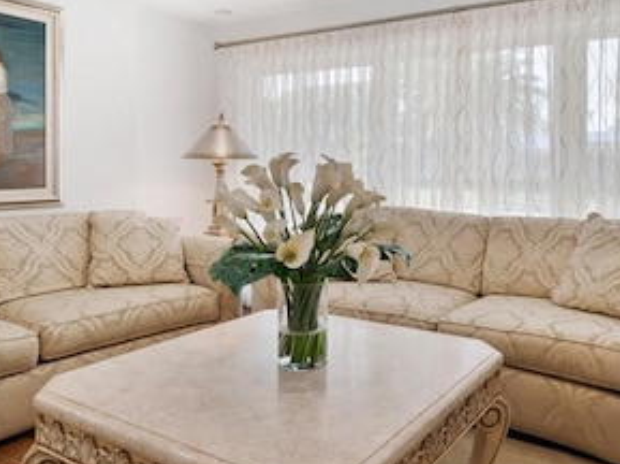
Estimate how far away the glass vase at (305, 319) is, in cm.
161.1
